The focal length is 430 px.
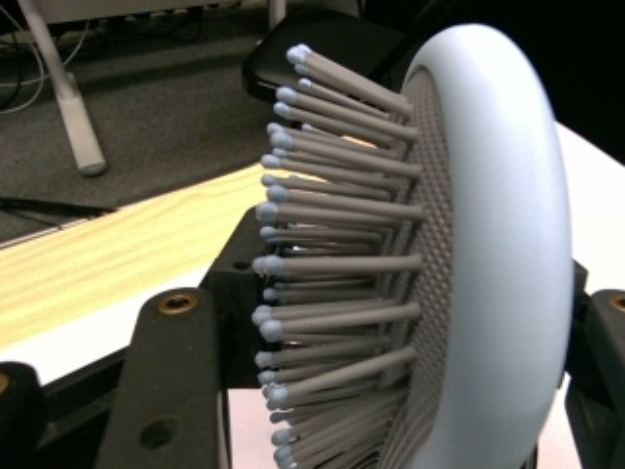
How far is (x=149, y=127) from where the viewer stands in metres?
1.428

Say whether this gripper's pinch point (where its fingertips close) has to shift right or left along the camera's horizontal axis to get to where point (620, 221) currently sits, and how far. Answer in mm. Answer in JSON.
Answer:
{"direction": "right", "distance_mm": 260}

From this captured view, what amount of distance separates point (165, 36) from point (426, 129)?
6.577 feet

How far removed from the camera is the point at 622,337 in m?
0.063

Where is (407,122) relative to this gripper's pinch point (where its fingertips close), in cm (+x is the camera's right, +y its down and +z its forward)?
(0.0, -2.6, -2.1)

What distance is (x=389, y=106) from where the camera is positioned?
0.289ft

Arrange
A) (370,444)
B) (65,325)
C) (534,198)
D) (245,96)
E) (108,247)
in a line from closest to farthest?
(534,198) < (370,444) < (65,325) < (108,247) < (245,96)

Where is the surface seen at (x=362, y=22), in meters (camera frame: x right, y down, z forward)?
(0.126, -0.528, 1.046)

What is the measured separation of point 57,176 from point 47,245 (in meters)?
1.066

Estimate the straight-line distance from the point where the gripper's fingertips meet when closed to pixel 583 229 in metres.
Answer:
0.325

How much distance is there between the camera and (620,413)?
0.057 meters

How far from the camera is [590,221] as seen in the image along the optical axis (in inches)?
14.06

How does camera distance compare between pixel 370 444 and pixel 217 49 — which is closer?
pixel 370 444

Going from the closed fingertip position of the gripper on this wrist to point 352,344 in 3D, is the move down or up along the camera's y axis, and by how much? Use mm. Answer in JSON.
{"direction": "down", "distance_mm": 20}

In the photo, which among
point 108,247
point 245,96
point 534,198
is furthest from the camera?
point 245,96

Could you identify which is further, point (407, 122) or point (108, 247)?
point (108, 247)

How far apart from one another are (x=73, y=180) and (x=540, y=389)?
4.580 feet

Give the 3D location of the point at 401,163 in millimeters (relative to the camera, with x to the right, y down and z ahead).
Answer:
(18, -14, 82)

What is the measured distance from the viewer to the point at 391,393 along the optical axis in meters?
0.083

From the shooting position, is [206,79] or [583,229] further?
[206,79]

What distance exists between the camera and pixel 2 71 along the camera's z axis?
61.11 inches

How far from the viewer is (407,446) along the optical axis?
7.4 cm

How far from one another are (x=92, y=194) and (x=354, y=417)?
1.303m

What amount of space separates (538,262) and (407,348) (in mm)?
30

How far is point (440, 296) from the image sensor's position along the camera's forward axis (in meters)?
0.070

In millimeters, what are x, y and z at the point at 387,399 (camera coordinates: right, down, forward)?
(15, 33, 83)

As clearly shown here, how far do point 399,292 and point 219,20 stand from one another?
2119 millimetres
